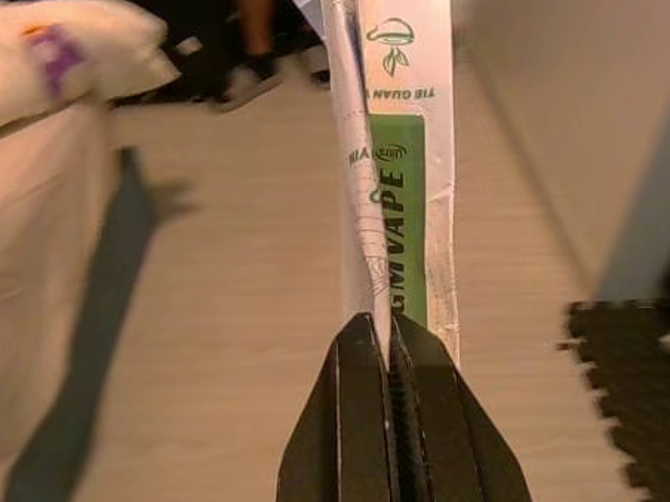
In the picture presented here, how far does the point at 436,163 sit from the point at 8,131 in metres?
0.944

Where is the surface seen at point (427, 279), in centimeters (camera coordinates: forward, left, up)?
(13.7, -2.1, -0.6)

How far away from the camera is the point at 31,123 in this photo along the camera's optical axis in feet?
3.050

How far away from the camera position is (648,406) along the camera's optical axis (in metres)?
0.966

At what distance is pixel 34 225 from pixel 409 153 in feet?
2.673

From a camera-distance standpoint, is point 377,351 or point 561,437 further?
point 561,437

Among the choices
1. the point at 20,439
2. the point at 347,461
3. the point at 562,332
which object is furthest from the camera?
the point at 562,332

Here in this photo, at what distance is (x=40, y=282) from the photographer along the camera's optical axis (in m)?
0.828

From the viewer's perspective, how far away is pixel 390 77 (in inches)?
5.54

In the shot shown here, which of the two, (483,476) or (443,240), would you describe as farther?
(443,240)

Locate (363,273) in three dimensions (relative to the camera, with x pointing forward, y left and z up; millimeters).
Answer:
(113, -5, -4)

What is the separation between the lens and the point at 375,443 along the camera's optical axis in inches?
2.94

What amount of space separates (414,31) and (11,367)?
2.489 feet

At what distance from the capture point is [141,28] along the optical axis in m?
1.035

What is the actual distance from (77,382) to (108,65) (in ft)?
1.694

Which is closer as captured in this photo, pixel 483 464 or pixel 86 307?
pixel 483 464

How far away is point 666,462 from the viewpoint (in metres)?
0.899

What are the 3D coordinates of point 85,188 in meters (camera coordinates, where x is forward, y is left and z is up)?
(0.967, 0.401, 0.100)

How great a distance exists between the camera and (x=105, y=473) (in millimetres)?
901

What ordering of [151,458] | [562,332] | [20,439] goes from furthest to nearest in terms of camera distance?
[562,332] > [151,458] > [20,439]

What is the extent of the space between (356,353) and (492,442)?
0.023m

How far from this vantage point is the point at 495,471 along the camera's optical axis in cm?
7.4

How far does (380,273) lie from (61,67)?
0.985m
